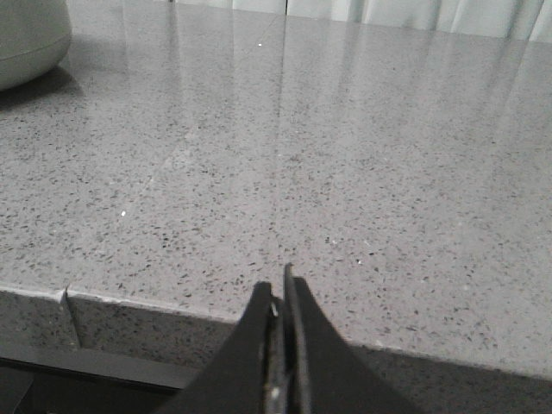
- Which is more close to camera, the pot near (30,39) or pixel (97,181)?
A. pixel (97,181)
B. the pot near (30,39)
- A.
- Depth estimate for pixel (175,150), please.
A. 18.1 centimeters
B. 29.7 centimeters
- B.
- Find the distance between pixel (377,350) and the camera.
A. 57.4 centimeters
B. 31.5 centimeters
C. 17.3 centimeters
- C.
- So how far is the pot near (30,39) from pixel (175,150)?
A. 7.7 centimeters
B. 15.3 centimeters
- B.
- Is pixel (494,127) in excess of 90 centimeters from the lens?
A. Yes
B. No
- B.
